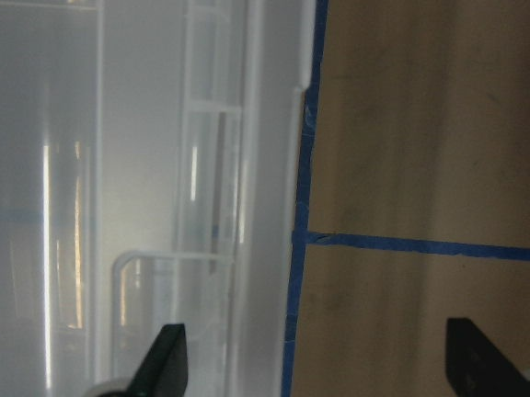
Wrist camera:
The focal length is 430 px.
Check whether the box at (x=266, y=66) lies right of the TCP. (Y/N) N.
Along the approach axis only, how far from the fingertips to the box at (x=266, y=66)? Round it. I'd say 0.12 m.
